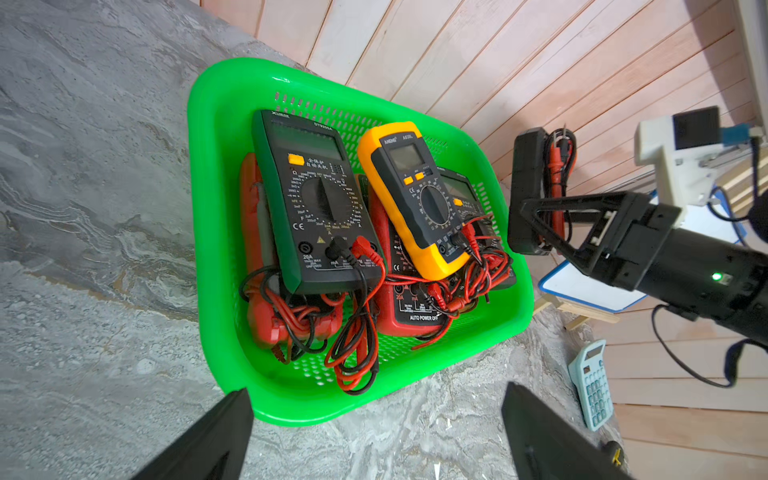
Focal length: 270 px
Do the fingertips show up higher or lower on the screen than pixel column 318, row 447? Higher.
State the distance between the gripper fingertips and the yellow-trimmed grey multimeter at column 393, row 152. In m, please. 0.192 meters.
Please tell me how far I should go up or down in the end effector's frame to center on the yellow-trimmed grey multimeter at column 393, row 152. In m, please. Up: 0.049 meters.
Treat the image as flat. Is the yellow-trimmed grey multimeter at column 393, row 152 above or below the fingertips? Above.
